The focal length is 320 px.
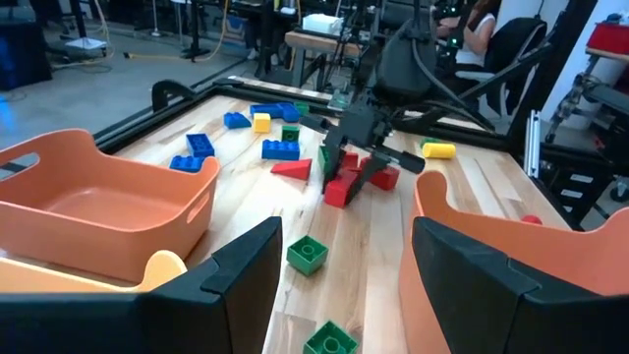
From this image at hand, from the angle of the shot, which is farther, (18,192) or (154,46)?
(154,46)

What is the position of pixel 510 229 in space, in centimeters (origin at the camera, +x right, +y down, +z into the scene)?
(21.4, 5.5, 35.0)

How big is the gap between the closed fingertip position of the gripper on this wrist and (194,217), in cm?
23.5

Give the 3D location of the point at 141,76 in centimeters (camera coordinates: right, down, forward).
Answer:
(-200.0, -117.7, 358.0)

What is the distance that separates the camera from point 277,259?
10.3 centimetres

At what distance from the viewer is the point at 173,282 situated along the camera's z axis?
6.4 centimetres

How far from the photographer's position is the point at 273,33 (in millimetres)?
3556

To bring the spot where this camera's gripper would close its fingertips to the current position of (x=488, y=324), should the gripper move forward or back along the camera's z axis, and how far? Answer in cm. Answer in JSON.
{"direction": "back", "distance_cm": 4.3}

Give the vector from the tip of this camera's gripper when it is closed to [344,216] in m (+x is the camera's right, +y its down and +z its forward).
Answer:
(0.027, 0.031, 0.329)

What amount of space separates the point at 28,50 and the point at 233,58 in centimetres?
243.1

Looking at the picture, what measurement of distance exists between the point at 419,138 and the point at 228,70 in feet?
13.275

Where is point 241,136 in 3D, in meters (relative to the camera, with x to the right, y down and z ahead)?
(-0.147, -0.085, 0.614)

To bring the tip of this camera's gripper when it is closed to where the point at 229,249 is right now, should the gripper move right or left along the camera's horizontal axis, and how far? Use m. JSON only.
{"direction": "left", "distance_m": 0.032}

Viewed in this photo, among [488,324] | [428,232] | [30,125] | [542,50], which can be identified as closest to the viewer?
[488,324]

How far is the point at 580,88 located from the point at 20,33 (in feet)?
17.084

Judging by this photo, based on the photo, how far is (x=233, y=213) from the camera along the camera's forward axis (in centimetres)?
41.0

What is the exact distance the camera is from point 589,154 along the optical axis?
744 millimetres

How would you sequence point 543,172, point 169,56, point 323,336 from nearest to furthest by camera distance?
point 323,336 < point 543,172 < point 169,56

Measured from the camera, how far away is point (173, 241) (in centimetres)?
28.2

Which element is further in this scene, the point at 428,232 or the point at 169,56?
the point at 169,56

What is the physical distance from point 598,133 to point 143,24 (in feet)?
20.110

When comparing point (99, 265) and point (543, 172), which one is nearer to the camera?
point (99, 265)

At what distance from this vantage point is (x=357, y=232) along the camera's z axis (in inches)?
16.33

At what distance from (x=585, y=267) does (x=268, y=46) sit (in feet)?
12.093

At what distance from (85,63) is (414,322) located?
4.646 m

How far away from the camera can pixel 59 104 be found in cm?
265.4

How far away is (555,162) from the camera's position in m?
0.730
